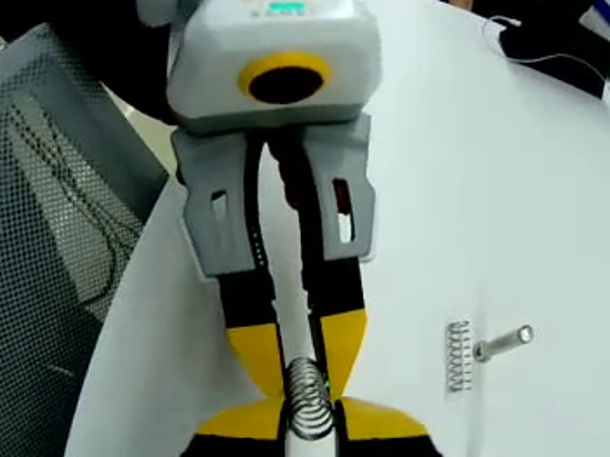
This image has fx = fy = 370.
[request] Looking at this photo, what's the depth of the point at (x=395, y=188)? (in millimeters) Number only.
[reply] 305
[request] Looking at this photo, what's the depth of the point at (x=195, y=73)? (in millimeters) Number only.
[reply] 96
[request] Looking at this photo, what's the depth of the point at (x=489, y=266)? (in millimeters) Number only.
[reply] 278
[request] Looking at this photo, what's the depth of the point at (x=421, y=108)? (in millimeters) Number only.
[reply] 363
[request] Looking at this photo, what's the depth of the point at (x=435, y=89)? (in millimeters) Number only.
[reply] 386
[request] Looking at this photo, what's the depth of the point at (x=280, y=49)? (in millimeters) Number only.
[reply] 89
